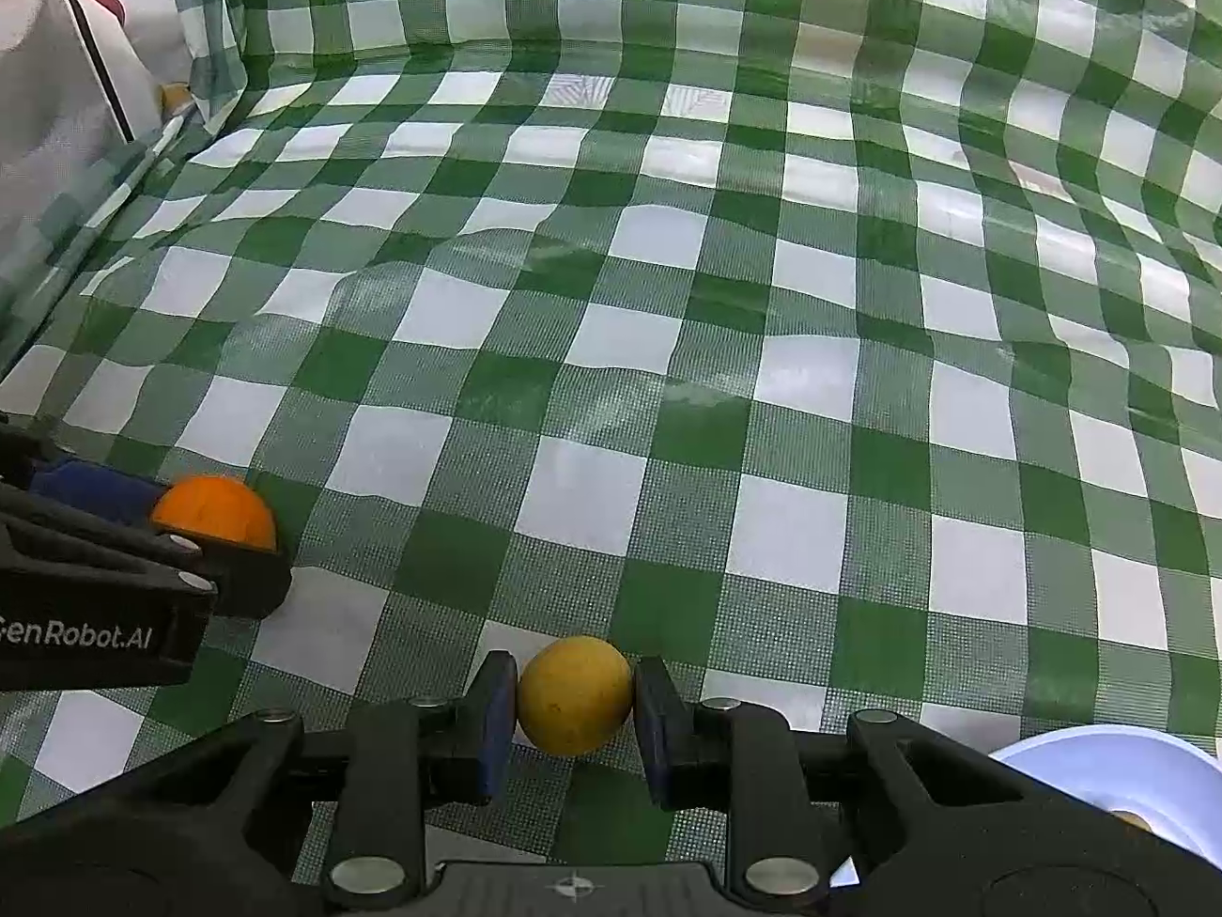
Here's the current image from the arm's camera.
1. Can I get the width of the round yellow fruit near (574,684)?
1) 4.6 centimeters
2) 2.5 centimeters
2
2. Which is further into the scene, the plate near (1143,769) or the green-and-white checked cloth near (809,290)?
1) the plate
2) the green-and-white checked cloth
2
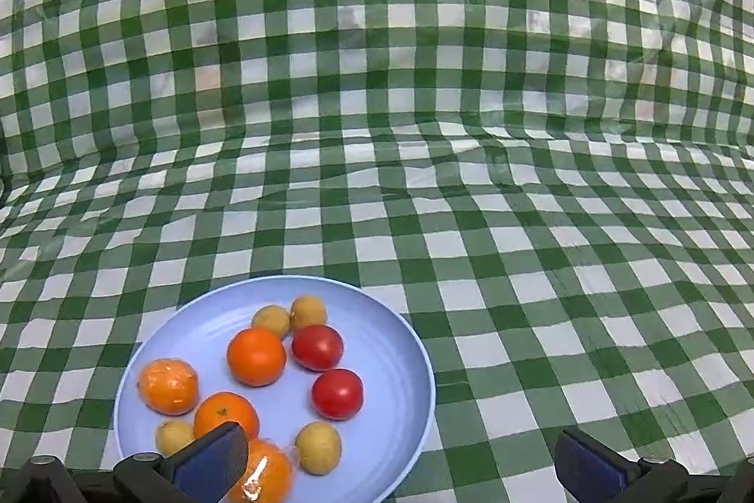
3. Which is further into the scene, the green-and-white checked cloth near (523,120) or the round yellow fruit near (319,446)?
1) the green-and-white checked cloth
2) the round yellow fruit
1
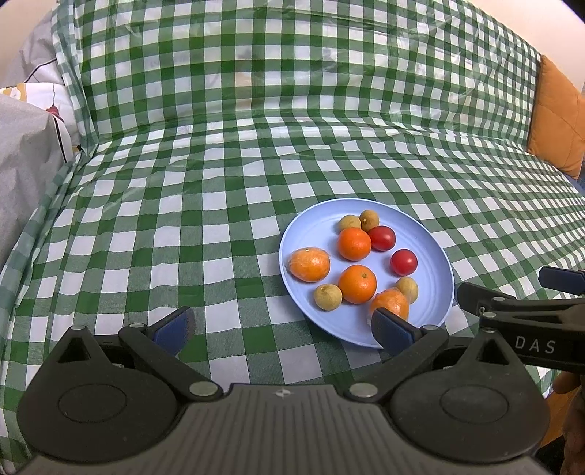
4. Which is further into the scene, the light blue plate near (313,228) or the small yellow fruit near (328,296)?
1) the light blue plate
2) the small yellow fruit
1
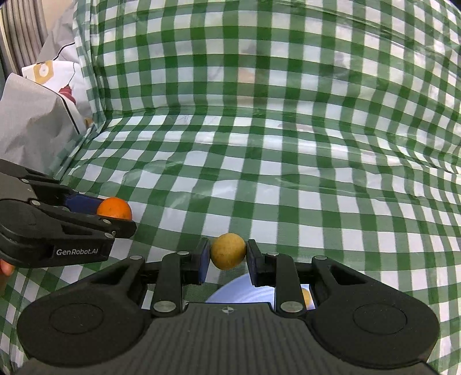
5. Which is further into the scene, the green-and-white checked cloth near (304,129) or the round yellow fruit near (228,251)?
1) the green-and-white checked cloth
2) the round yellow fruit
1
